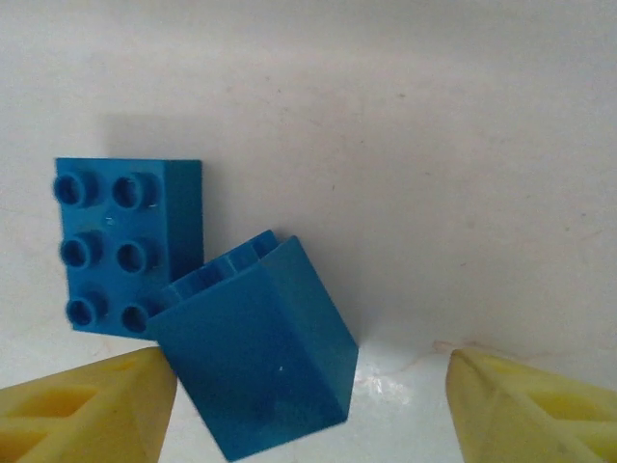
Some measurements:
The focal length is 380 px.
To be horizontally centred in the photo, the flat studded blue brick at (125, 241) would need to move right.
the on-screen vertical direction for getting the flat studded blue brick at (125, 241) to the tilted blue brick at (255, 357) is down
If the tilted blue brick at (255, 357) were picked up and set down at the flat studded blue brick at (125, 241), it would have traveled across the image to the left.
